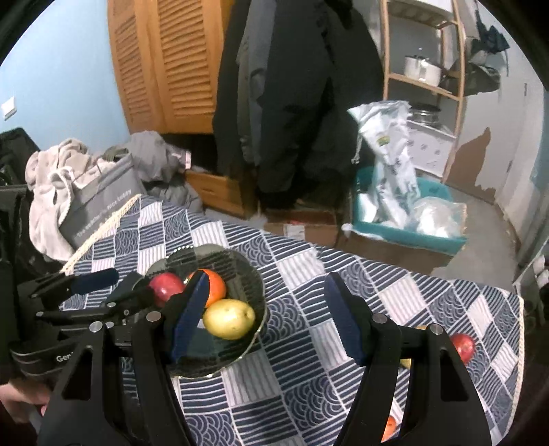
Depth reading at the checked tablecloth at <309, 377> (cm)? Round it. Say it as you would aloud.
Twenty-three centimetres.
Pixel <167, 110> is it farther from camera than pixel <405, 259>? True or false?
True.
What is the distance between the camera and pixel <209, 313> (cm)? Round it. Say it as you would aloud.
Twenty-seven centimetres.
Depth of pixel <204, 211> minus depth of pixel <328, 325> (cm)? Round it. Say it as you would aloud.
Seventy-eight centimetres.
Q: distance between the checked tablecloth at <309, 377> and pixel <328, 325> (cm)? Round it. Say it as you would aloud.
Nine centimetres.
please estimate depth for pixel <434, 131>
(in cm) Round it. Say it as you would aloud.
Forty-eight centimetres.
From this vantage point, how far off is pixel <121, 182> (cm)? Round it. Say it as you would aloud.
Fifty-four centimetres.
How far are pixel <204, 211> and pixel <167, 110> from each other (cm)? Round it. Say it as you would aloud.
Fifty-four centimetres.
